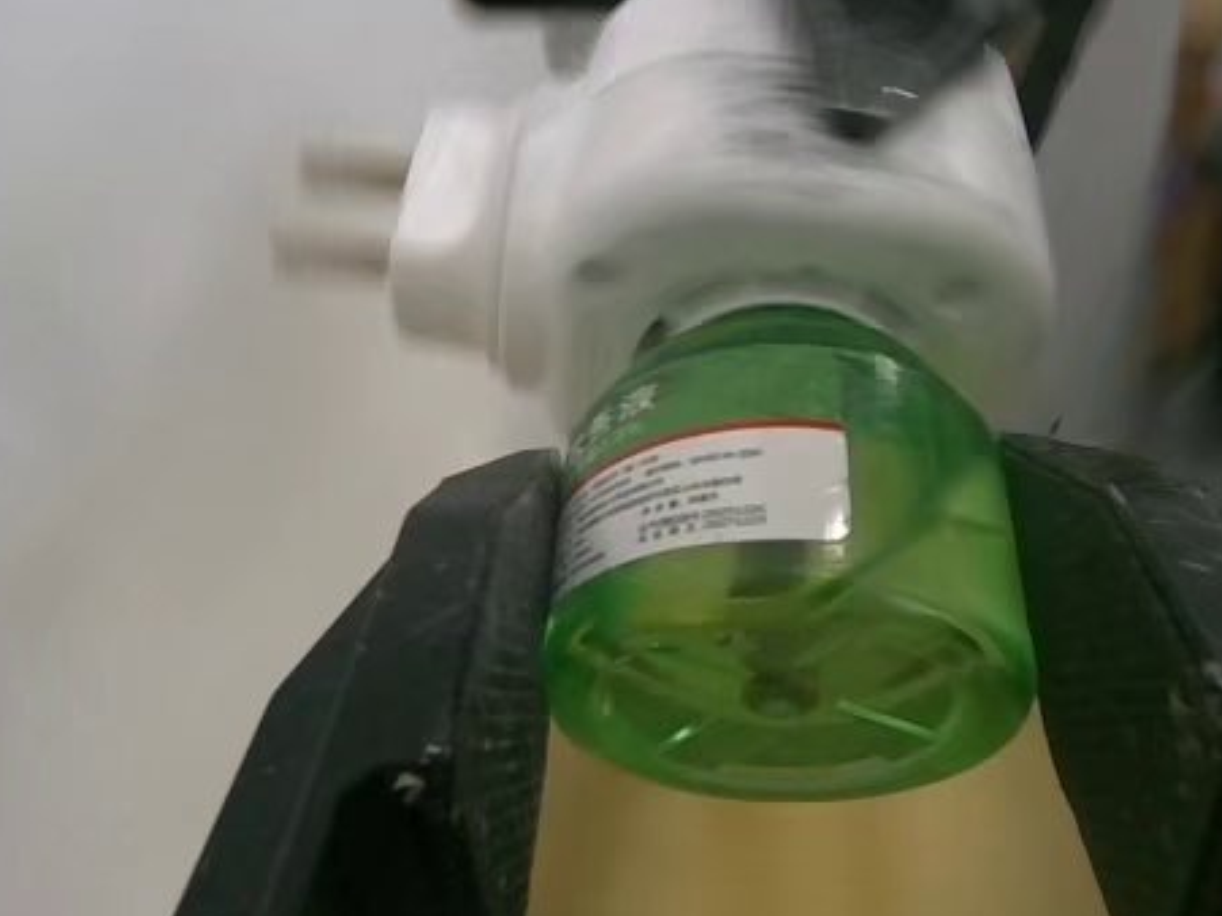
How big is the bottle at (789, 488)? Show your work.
Real span ≈ 4.6 cm
Edges: (789, 307), (789, 798)
Span in the image = 798 − 307 = 491 px
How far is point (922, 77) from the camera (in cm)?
10.4
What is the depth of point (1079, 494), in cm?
8.3
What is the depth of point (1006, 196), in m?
0.104
